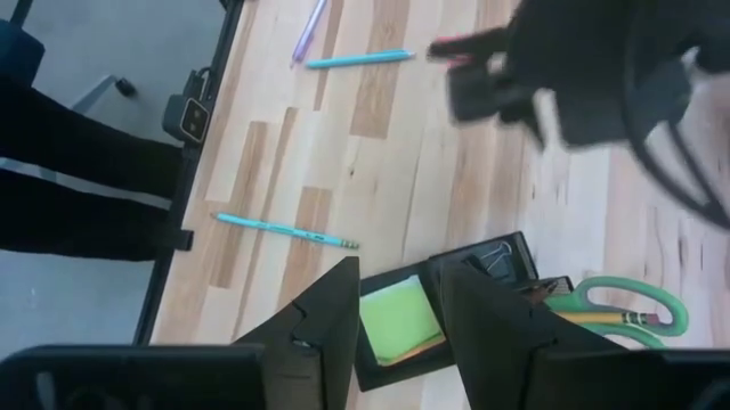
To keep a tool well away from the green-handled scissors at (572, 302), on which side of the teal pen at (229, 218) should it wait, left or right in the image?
left
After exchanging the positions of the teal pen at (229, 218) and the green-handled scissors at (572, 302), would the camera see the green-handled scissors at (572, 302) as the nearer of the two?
no
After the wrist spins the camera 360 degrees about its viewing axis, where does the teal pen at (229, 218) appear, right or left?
left
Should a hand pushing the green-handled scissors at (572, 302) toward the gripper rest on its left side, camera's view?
no
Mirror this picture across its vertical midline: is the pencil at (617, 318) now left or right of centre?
left
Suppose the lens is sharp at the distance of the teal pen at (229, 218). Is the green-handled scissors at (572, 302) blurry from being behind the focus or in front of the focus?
in front of the focus
